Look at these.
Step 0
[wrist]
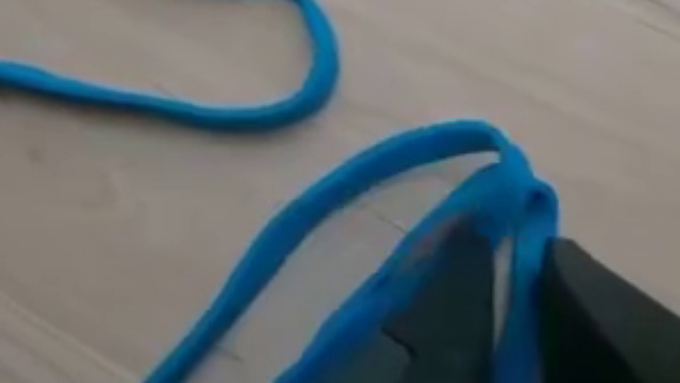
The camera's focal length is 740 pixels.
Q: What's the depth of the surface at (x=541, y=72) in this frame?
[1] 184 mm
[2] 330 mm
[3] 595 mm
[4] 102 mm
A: 4
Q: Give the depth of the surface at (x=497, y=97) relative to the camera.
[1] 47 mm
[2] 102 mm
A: 2
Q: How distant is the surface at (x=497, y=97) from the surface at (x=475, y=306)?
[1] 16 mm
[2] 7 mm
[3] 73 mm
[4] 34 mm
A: 4
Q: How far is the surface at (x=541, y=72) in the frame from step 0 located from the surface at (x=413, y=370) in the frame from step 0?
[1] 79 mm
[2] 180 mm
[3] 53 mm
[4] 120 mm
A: 3
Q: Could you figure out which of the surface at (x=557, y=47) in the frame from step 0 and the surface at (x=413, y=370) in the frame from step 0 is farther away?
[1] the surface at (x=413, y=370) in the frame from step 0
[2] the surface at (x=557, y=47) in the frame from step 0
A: 2
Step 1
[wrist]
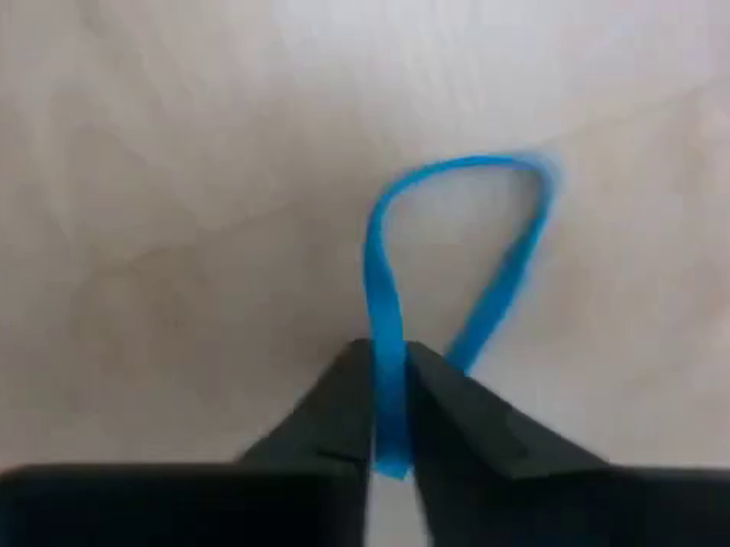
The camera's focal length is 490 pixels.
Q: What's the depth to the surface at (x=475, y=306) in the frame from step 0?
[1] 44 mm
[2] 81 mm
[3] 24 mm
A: 2
